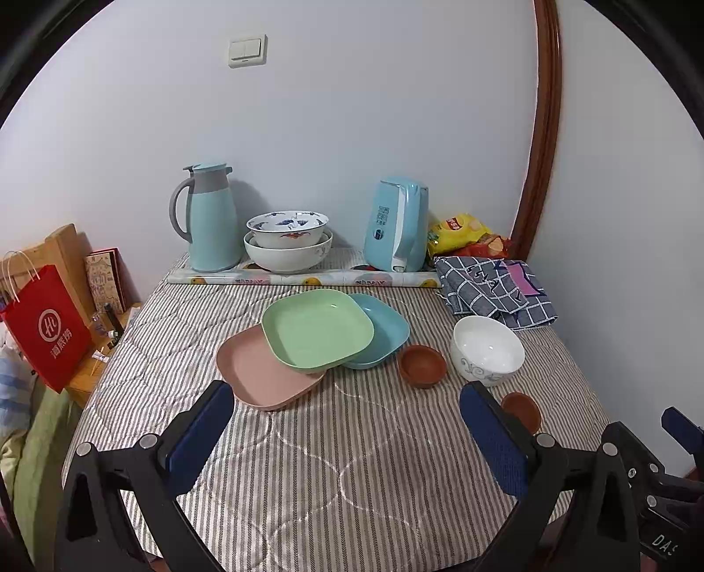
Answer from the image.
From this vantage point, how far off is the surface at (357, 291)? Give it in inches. It's roughly 22 in from the lens.
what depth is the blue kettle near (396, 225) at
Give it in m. It's roughly 0.54 m from the lens.
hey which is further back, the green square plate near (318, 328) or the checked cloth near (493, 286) the checked cloth
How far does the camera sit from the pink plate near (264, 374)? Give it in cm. The depth is 36 cm.
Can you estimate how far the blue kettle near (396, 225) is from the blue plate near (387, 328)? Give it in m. Roughly 0.23 m in a straight line.
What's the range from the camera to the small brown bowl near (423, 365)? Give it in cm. 39 cm.
